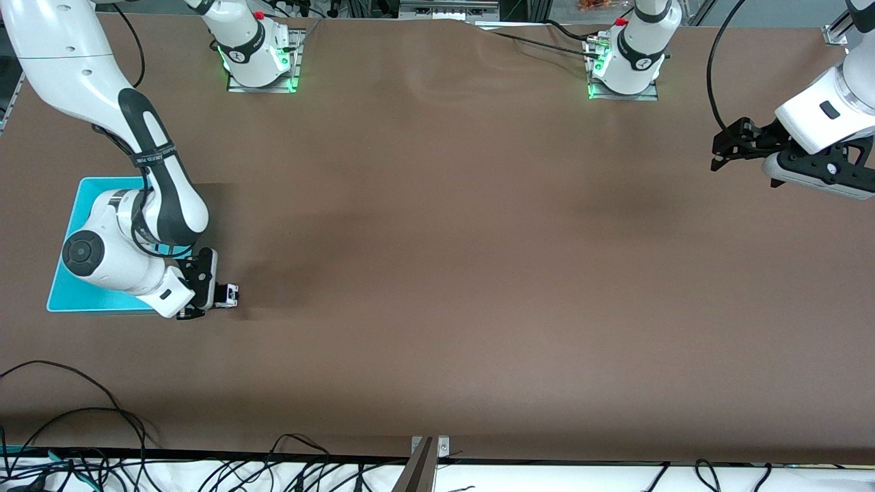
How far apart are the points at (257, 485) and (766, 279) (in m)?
1.259
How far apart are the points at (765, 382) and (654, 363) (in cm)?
24.9
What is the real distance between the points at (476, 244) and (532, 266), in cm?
14.8
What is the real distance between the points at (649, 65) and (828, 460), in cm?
99.8
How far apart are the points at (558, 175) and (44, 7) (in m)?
1.023
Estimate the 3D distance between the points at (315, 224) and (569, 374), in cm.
70.8
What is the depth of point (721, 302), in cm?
106.1
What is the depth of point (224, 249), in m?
1.100
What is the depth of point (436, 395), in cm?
99.3
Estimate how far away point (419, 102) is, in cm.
121.8
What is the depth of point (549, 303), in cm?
105.7
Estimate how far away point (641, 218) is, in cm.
112.6
